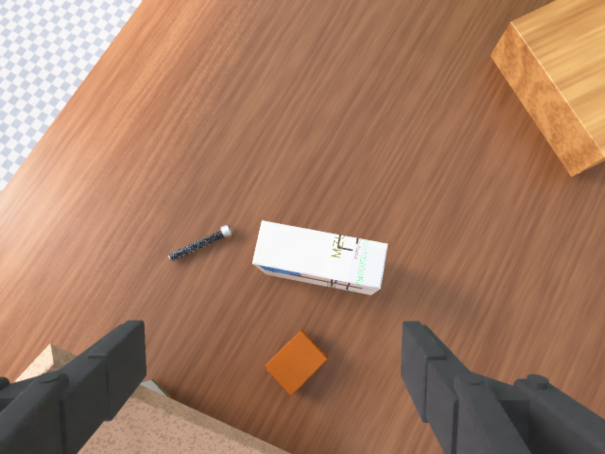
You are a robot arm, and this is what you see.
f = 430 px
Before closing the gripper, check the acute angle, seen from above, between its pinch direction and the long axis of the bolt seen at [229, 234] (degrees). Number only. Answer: 25
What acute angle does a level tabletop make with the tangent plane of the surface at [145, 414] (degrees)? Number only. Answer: 49
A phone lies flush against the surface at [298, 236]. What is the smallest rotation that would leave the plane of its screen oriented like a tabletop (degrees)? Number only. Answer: 0
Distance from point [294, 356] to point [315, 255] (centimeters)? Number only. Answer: 6.7
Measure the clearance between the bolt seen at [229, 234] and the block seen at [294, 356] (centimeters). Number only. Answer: 7.6
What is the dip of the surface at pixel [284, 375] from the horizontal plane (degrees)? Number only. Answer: 0
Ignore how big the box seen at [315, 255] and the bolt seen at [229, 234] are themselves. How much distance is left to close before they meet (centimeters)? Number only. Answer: 2.7
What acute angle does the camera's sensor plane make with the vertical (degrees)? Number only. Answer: 77
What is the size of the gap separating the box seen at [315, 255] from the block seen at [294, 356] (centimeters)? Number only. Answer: 3.0
